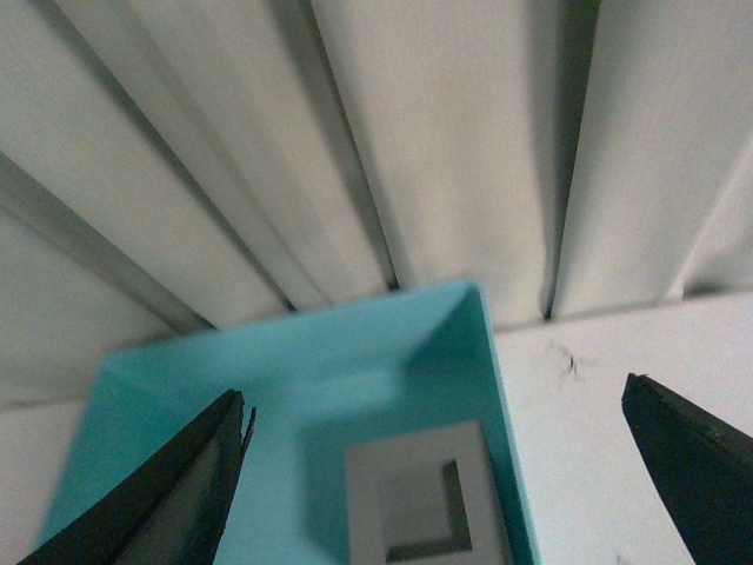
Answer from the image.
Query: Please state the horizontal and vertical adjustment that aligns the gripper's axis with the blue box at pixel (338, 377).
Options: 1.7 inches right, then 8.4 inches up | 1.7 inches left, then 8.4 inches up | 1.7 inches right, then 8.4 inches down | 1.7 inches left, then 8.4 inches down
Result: 1.7 inches left, then 8.4 inches down
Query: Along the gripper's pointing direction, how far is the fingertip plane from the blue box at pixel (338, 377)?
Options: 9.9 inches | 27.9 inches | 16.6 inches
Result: 9.9 inches
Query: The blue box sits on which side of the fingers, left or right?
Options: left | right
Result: left
